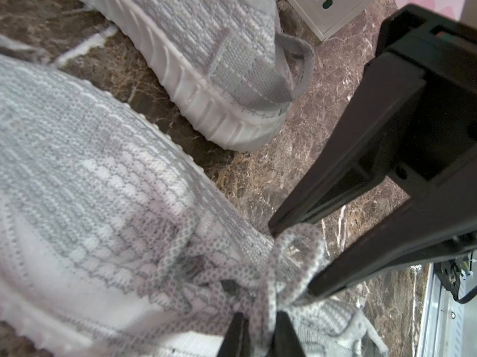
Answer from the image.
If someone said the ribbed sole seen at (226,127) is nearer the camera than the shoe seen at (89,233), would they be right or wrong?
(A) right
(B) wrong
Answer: B
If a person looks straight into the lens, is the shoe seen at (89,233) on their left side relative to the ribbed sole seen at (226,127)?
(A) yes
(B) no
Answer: B
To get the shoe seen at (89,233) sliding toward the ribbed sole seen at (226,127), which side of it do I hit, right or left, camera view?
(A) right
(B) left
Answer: B
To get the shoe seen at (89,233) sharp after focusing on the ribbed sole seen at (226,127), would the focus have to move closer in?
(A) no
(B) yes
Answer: B
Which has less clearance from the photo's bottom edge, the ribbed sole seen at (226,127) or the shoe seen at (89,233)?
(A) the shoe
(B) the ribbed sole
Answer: A
